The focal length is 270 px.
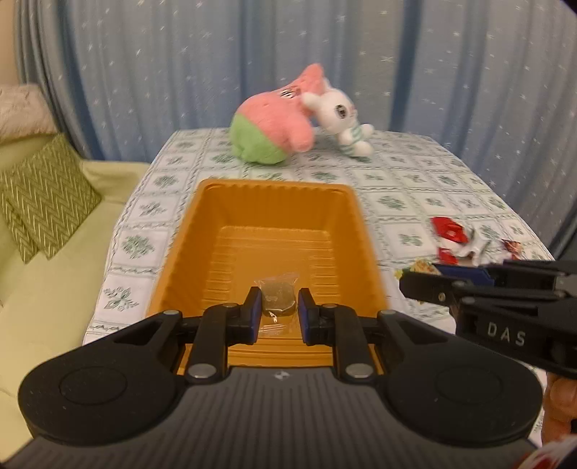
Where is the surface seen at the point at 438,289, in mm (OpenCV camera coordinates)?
(97, 38, 143)

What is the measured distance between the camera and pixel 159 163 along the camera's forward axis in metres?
0.524

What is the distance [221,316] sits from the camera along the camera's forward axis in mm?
92

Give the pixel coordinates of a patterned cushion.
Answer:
[43, 202]

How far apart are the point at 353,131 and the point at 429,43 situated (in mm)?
467

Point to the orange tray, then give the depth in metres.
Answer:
(216,202), 0.363 metres

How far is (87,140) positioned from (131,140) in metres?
0.255

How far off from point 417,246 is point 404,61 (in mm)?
641

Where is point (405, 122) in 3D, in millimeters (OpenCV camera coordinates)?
(415, -350, 777)

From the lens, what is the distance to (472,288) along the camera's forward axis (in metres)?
0.116

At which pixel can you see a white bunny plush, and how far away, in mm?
(341, 117), 495 mm

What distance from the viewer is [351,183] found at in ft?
1.579

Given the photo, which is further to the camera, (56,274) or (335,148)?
(56,274)

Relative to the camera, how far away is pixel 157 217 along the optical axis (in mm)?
387

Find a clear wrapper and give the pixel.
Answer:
(277, 298)

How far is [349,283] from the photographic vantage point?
285 mm

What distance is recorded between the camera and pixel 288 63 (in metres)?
0.699

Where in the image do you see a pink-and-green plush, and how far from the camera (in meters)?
(274, 126), 0.456 meters

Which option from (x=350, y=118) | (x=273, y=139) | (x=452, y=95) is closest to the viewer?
(x=273, y=139)

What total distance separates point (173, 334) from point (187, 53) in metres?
0.900

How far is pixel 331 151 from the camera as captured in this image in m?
0.585

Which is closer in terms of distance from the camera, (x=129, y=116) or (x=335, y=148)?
(x=335, y=148)
